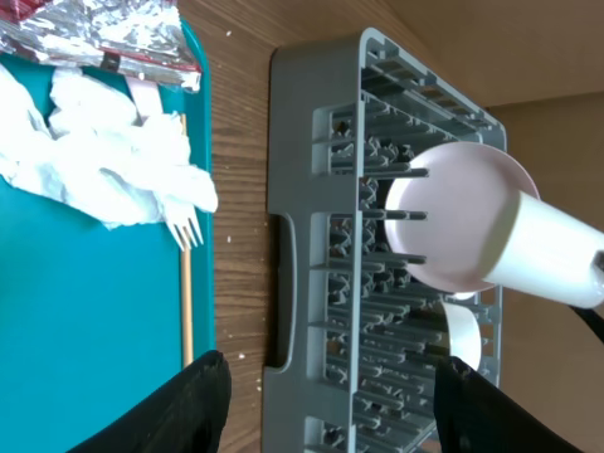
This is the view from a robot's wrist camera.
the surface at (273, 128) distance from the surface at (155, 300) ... 19 centimetres
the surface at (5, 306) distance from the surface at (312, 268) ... 22 centimetres
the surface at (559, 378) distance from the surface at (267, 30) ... 87 centimetres
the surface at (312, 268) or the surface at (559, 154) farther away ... the surface at (559, 154)
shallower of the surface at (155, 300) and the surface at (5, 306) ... the surface at (5, 306)
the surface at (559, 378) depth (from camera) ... 81 centimetres
